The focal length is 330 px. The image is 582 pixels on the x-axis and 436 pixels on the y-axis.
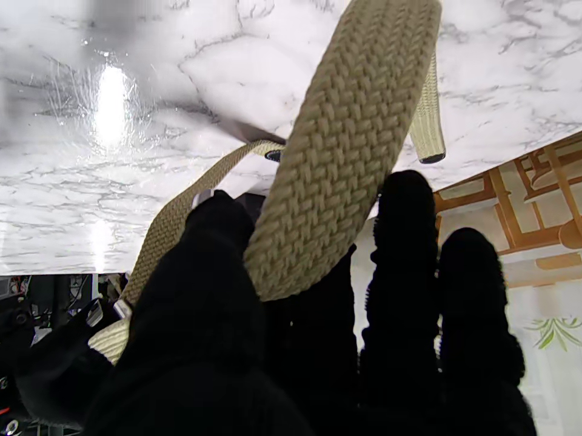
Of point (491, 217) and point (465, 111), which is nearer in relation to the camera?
point (465, 111)

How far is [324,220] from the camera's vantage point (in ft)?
0.33

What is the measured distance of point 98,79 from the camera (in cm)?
25.4

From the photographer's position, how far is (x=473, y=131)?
1.204 ft

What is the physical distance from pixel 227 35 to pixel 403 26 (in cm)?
14.6

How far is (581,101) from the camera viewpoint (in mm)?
322

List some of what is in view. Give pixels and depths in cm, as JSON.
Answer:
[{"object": "belt", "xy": [335, 152], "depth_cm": 10.0}]

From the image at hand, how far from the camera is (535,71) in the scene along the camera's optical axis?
0.27m

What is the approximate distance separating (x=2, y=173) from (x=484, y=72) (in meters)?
0.48

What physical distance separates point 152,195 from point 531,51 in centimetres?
44.9

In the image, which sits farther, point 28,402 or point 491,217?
point 491,217

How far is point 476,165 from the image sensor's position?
46.6 centimetres

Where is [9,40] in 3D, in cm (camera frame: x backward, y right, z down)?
(-21.7, -16.8, -10.6)

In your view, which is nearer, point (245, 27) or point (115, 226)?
point (245, 27)

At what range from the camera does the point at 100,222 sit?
55.7cm

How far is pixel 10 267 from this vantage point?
79.8cm

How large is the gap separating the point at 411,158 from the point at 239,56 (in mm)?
271

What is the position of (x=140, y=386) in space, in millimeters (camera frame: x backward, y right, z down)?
(-54, -24, 27)
